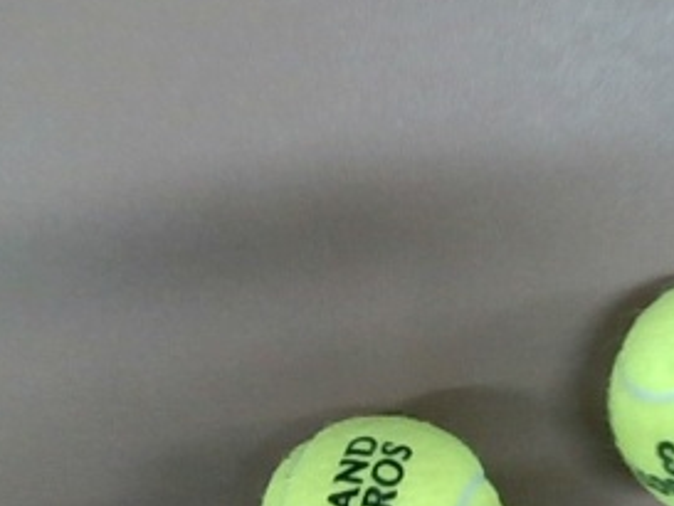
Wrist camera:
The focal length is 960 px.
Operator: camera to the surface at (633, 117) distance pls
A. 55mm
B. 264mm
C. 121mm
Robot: B
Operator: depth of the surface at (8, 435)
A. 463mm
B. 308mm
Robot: B
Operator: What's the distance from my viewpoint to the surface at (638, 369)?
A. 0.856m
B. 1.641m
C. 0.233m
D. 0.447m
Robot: C
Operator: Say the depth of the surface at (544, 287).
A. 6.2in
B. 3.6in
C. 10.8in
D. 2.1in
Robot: C
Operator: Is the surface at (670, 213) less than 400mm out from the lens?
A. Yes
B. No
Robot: A
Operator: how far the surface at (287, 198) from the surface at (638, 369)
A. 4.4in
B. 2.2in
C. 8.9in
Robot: A
